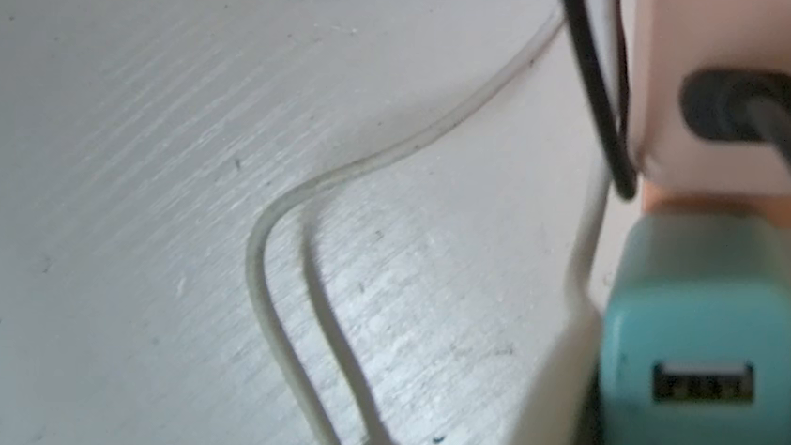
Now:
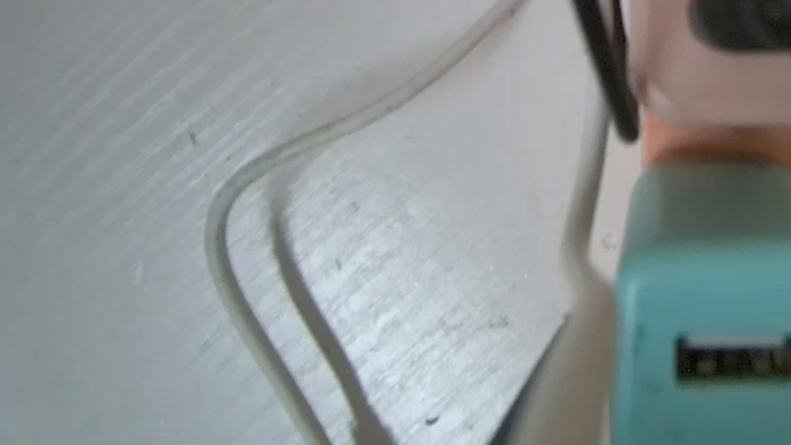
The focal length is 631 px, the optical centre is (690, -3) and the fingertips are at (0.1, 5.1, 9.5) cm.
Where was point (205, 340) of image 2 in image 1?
[236, 351]
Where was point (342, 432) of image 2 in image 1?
out of view
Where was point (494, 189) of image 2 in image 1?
[507, 225]
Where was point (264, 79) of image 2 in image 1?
[304, 113]
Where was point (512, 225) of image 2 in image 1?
[521, 260]
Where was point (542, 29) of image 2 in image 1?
[557, 80]
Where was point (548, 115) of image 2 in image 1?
[558, 160]
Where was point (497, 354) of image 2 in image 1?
[502, 380]
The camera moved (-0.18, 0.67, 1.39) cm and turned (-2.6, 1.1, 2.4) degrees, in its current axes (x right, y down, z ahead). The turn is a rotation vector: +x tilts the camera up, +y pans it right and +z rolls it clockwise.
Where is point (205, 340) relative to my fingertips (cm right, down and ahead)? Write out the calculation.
Match in image 1: (236, 351)
Lens distortion: small
Corrected for the turn = (236, 351) rotated by (2.6, -1.1, -2.4) degrees = (244, 337)
Disparity in x = 244 - 205 = 39 px
Pixels from centre = 244 - 690 = -446 px
Depth = (focal length × move right - pixels from centre × move ahead) / disparity = (631 × (-0.18) - (-446) × 1.39) / 39 = (-113.58 - (-619.94)) / 39 = 506.36 / 39 = 13.0 cm
Right of the camera ≈ -10.1 cm
Down from the camera ≈ 6.6 cm
From the fingertips = (right, down, depth) - fingertips = (-10.1, 6.6, 13.0) - (0.1, 5.1, 9.5) = (-10.2, 1.5, 3.5) cm
Would closing now pinch that exact spot? no
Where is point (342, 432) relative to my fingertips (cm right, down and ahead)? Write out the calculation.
Match in image 1: out of view, so can't triangulate
Depth by eye ≈ 13.7 cm
Right of the camera ≈ -7.6 cm
Down from the camera ≈ 8.8 cm
From the fingertips = (right, down, depth) - fingertips = (-7.6, 8.8, 13.7) - (0.1, 5.1, 9.5) = (-7.7, 3.7, 4.2) cm
Would closing now pinch that exact spot? no
